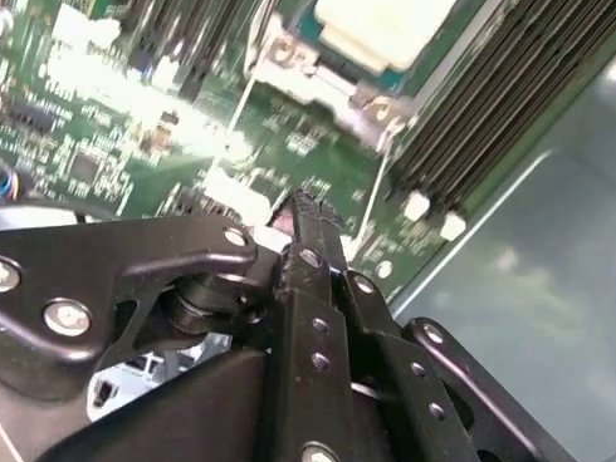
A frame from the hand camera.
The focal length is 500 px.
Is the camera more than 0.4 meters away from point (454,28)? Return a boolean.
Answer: false
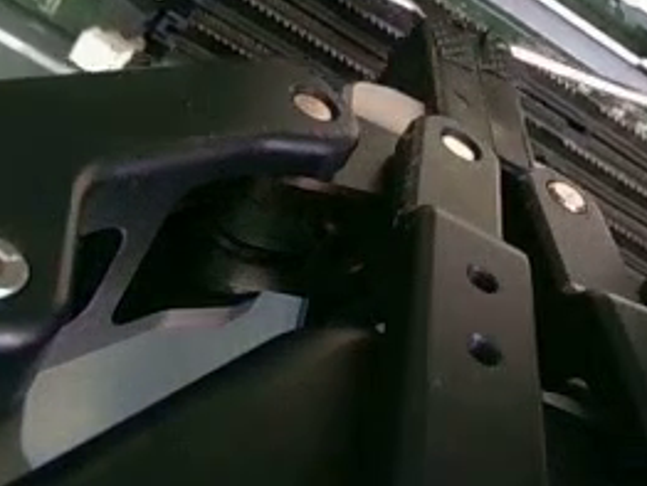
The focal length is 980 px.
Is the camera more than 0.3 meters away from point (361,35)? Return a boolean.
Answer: false
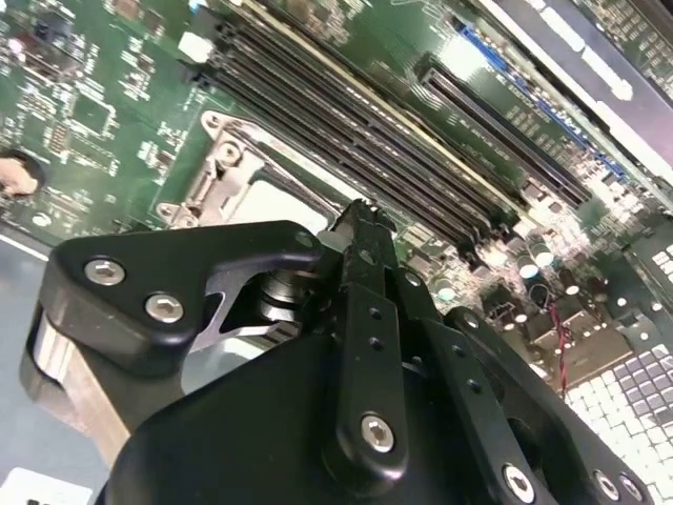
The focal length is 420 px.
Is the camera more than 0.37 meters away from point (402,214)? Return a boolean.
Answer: false
